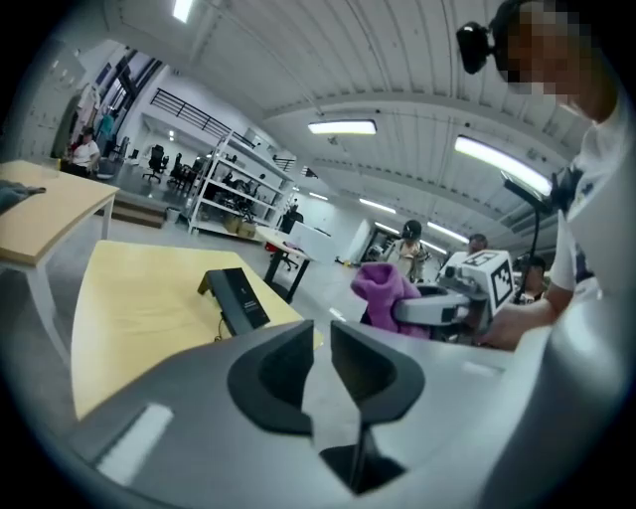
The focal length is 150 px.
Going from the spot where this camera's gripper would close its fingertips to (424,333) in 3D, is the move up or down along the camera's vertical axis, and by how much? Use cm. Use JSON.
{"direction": "down", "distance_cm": 5.6}

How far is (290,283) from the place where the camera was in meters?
2.471

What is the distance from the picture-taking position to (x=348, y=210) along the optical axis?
5066 millimetres

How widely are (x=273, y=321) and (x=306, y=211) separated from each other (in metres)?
5.546

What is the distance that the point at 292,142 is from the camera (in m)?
3.453

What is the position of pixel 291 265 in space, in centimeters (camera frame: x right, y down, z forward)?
(-60.0, 39.6, 326.0)

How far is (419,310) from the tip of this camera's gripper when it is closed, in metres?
0.110

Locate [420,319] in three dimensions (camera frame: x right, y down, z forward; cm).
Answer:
(11.6, 8.2, 14.3)

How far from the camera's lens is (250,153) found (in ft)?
8.332

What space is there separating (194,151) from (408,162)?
870.6 cm

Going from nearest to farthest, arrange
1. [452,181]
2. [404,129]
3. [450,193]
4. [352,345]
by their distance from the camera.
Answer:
1. [352,345]
2. [404,129]
3. [452,181]
4. [450,193]

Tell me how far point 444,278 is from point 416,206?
447.8cm

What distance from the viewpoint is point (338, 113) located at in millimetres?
1919

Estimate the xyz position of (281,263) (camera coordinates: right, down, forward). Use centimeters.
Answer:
(-79.1, 34.0, 313.2)

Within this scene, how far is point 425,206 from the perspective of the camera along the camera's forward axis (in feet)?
11.191

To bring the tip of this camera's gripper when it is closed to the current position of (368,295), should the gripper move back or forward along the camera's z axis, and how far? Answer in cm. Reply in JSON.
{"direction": "forward", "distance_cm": 4.6}

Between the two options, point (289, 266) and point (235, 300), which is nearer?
point (235, 300)

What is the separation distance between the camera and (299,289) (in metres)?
2.407

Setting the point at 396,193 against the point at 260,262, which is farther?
the point at 396,193

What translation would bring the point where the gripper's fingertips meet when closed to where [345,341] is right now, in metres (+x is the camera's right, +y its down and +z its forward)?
(0.008, 0.005, -0.026)

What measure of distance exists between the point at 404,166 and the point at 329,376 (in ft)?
11.202

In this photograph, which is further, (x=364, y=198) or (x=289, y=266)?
(x=364, y=198)

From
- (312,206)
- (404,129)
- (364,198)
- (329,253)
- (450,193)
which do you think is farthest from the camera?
(312,206)

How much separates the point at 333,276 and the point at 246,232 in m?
2.422

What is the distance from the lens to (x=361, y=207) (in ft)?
16.078

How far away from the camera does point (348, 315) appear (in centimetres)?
233.9

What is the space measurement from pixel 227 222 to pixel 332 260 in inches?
101.12
